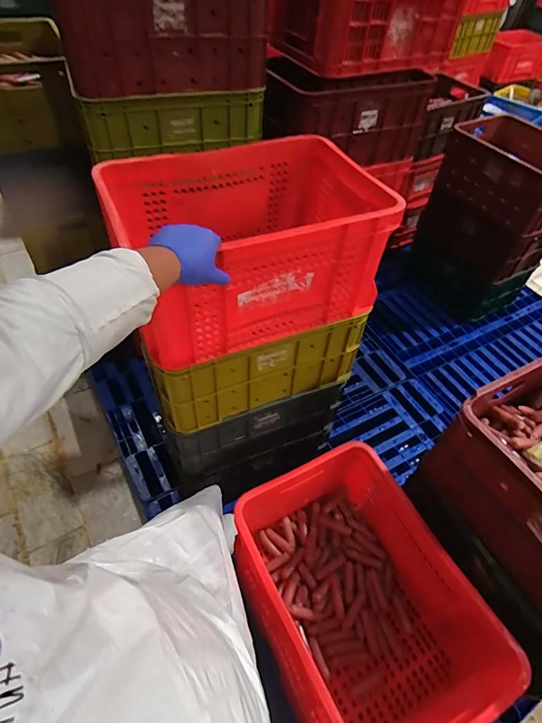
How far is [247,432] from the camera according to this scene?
3.557 feet

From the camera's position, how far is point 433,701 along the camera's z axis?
0.82 meters

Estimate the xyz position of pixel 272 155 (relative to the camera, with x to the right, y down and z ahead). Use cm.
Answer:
(0.2, -46.5, 92.2)

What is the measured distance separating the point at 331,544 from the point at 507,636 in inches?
15.33

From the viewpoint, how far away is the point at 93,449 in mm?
1598

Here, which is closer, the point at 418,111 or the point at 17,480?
the point at 418,111

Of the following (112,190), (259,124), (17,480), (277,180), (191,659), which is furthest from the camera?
(17,480)

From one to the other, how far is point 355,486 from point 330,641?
0.37m

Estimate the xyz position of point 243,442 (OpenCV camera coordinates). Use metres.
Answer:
(-0.076, 0.218, 1.107)

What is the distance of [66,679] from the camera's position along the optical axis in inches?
9.74

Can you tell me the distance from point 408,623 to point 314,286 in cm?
81.4

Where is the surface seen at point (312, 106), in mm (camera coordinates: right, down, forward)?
(120, -743, 1190)

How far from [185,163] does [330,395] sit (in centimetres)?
66.4

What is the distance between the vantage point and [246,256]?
26.45 inches

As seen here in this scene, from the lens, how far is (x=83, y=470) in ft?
5.14

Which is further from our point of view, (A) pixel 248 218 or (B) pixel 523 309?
(B) pixel 523 309

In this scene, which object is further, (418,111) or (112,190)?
(418,111)

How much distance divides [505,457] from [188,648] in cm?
65.1

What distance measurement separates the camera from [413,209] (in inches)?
87.46

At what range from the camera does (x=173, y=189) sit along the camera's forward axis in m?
0.88

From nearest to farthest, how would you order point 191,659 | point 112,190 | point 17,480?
point 191,659
point 112,190
point 17,480

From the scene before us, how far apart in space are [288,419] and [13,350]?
33.81 inches

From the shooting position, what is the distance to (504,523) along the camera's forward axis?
819mm
